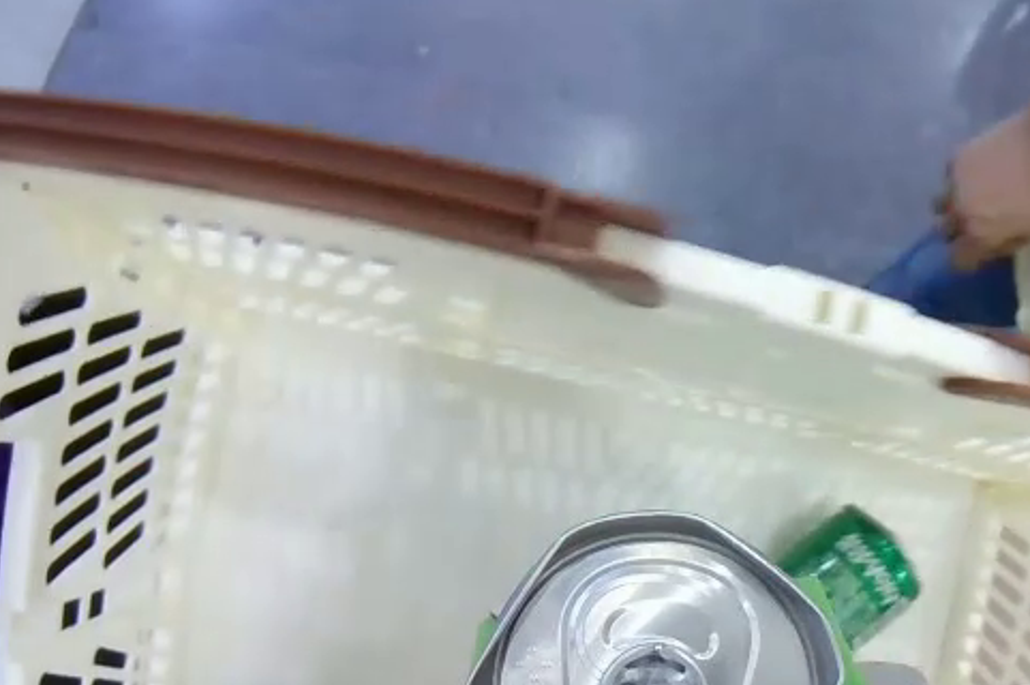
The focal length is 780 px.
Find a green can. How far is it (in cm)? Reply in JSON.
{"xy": [851, 555], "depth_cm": 30.7}
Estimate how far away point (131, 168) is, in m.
0.118
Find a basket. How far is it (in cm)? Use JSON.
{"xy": [290, 386], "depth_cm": 30.6}
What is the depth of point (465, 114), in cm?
111.9
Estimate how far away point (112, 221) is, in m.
0.165
